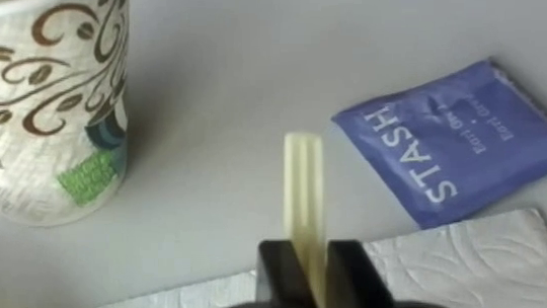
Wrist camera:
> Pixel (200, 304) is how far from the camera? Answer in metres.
around 0.256 metres
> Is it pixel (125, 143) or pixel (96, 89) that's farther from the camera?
pixel (125, 143)
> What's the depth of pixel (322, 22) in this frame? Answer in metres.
around 0.347 metres
